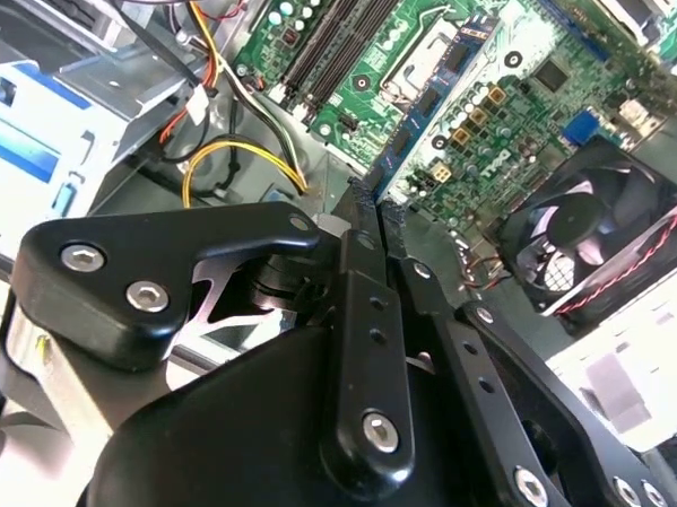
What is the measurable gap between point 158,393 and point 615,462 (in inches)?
3.19

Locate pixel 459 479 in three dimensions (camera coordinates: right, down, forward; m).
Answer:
(0.019, 0.035, 0.069)

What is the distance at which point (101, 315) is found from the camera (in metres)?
0.07

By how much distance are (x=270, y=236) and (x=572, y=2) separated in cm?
24.9

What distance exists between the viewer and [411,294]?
107 millimetres

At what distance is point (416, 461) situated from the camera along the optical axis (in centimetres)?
6.9

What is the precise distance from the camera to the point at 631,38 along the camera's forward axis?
23.4 centimetres

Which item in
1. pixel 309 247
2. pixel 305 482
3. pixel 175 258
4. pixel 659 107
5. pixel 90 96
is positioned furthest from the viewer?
pixel 659 107

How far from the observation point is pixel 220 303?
11.0 centimetres

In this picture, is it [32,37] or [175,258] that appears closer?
[175,258]

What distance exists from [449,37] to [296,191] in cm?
16.2

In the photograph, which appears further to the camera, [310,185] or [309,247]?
[310,185]

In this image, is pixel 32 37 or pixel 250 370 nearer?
pixel 250 370

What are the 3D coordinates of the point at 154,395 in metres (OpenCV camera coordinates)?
(-0.029, 0.022, 0.069)

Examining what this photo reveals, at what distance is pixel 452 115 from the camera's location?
0.33 meters

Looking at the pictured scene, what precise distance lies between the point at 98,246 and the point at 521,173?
0.34 m

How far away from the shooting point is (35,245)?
7.1 cm

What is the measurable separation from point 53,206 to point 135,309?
173 millimetres

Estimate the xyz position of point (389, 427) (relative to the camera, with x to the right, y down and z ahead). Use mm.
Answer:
(7, 25, 65)

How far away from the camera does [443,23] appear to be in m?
0.29

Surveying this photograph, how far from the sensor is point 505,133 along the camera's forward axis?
0.33 m

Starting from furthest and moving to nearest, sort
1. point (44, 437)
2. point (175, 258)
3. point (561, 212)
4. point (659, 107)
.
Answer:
point (44, 437), point (659, 107), point (561, 212), point (175, 258)

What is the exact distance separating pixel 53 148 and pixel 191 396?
0.17 meters
